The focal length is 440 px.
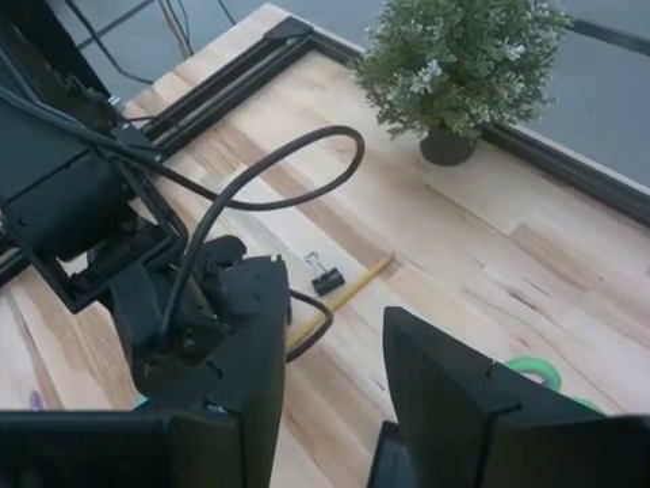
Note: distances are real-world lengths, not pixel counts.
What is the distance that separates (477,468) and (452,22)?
1.320 feet

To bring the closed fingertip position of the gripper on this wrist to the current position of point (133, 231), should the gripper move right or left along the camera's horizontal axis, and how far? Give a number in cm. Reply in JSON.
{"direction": "left", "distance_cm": 11.9}

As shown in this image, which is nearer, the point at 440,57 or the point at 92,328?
the point at 440,57

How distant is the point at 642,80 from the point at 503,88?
1677 mm

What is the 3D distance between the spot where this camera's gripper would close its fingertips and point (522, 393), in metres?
0.051

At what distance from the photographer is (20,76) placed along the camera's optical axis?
0.237 metres

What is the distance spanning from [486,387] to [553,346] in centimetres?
41.2

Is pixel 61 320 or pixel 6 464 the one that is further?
pixel 61 320

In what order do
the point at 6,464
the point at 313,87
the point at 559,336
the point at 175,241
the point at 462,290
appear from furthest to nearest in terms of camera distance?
the point at 313,87, the point at 462,290, the point at 559,336, the point at 175,241, the point at 6,464

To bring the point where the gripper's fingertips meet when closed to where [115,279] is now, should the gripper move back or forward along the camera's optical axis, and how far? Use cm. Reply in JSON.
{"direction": "forward", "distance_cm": 13.7}

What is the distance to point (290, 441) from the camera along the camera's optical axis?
1.369 ft

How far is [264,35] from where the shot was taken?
725mm

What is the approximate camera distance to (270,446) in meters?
0.081

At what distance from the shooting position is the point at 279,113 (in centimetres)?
65.6

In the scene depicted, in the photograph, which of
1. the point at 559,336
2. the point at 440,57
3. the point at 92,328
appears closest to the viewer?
the point at 440,57

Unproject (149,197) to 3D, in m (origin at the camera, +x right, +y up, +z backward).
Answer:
(-0.104, 0.028, -0.254)

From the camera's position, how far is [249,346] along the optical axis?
0.262ft

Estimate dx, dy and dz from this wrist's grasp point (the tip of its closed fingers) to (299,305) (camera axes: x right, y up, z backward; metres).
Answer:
(-0.031, -0.049, -0.379)

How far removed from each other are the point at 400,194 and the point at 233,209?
0.702 feet

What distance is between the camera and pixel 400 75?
1.426 feet

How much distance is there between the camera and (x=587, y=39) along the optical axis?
183.3 cm

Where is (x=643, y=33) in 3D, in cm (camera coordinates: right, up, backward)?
(123.4, 81.8, -179.3)

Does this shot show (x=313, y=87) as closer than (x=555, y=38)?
No

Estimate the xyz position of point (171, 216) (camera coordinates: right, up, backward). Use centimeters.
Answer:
(-9.3, 1.7, -26.0)

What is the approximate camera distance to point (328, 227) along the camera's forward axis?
21.11 inches

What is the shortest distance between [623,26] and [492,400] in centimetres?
229.7

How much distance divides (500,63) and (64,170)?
0.360m
